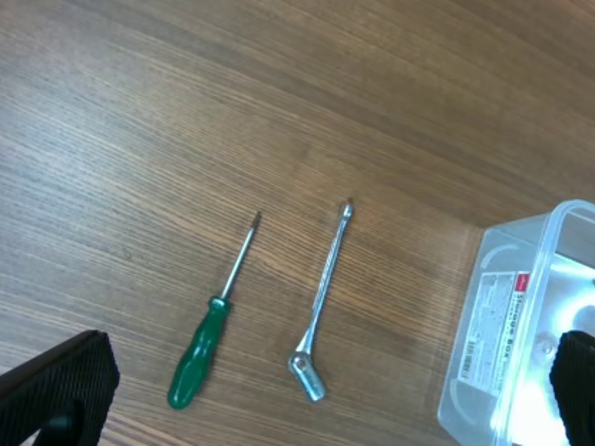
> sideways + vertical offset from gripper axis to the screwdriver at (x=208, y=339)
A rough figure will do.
You'd move 9 cm to the left and 16 cm down.
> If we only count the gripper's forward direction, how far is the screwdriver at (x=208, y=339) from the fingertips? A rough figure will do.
16 cm.
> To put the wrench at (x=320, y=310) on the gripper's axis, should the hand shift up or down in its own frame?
In the gripper's own frame, pointing straight at the wrench at (x=320, y=310) requires the gripper to move down.
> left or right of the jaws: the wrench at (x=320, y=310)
Left.
